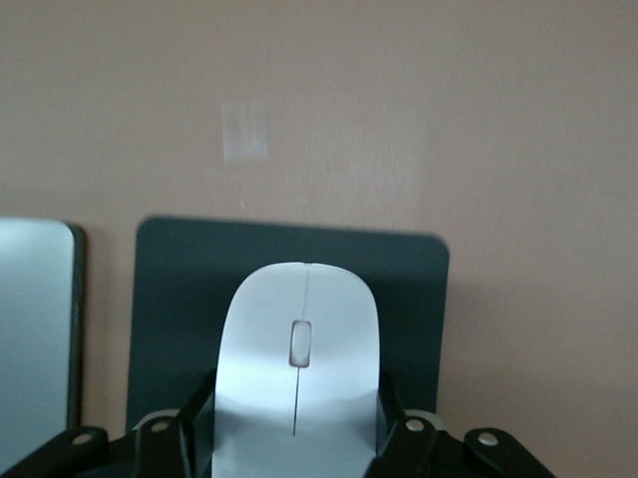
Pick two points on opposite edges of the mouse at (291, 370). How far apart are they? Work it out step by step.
Physical size ≈ 5.6 cm
Opposite edges: (217, 368), (378, 374)
Size in pixels = √((378 - 217)² + (374 - 368)²) = 161 px
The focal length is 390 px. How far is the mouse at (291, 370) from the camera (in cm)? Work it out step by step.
Distance from the camera = focal length · physical size / size in pixels = 390 · 5.6 / 161 = 13.6 cm
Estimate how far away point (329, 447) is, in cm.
13.0
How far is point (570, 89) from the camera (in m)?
0.20
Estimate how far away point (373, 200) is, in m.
0.20
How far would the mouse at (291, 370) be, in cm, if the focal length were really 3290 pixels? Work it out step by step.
Distance from the camera = focal length · physical size / size in pixels = 3290 · 5.6 / 161 = 114.4 cm
